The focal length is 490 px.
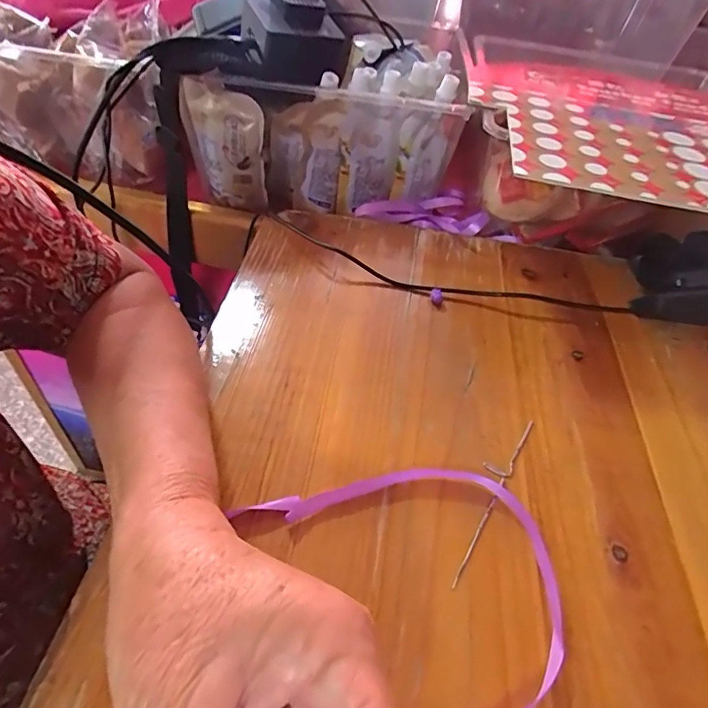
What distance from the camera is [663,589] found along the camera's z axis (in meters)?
0.258

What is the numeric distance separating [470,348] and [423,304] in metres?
0.056

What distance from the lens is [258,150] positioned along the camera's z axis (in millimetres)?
505

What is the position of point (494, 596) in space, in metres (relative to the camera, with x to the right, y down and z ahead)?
(0.070, 0.120, 0.245)

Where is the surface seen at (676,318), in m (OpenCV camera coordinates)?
(0.266, -0.029, 0.409)

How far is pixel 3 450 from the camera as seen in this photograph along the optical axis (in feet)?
0.863

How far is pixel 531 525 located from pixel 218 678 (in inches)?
7.50

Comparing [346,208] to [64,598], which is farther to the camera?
[346,208]

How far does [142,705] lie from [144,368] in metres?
0.156

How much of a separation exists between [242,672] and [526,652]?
0.160 m

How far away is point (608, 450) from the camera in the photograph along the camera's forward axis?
31.1 centimetres

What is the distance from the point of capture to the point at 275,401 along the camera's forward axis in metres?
0.320

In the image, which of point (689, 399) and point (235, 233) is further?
point (235, 233)

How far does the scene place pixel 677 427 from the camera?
33.7 cm

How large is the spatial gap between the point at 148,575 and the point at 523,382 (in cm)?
27.4

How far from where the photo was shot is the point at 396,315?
1.283 ft

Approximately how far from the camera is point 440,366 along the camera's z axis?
354 mm

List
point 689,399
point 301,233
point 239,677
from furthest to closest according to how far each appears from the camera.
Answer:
1. point 301,233
2. point 689,399
3. point 239,677

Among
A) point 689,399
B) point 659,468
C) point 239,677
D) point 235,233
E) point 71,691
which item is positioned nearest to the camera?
point 239,677

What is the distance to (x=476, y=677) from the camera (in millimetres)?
222

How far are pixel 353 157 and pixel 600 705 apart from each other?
1.505ft

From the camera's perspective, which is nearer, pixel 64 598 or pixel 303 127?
pixel 64 598

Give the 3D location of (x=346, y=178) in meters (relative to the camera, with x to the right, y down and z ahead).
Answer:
(-0.008, -0.181, 0.510)
